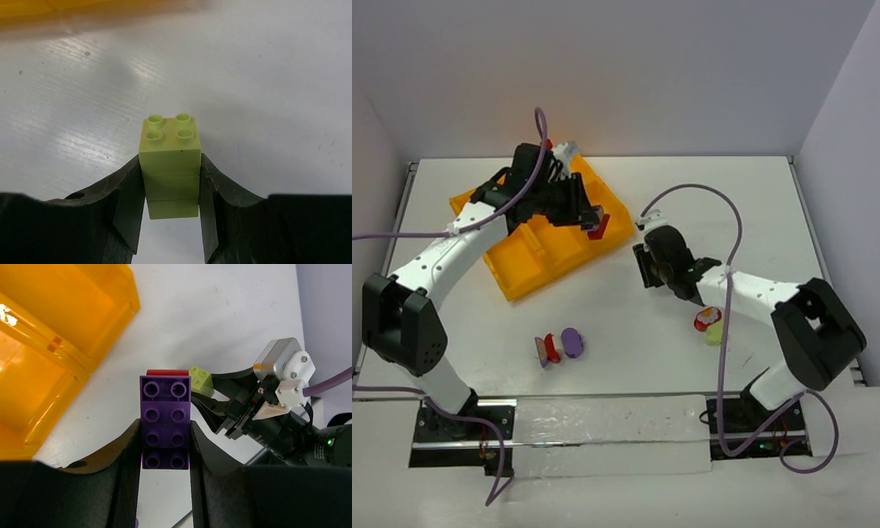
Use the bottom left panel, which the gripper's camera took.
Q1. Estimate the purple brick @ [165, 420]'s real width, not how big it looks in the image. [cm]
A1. 3.0 cm

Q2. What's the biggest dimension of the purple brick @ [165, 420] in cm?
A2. 6.2 cm

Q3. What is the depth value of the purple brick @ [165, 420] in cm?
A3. 13.2 cm

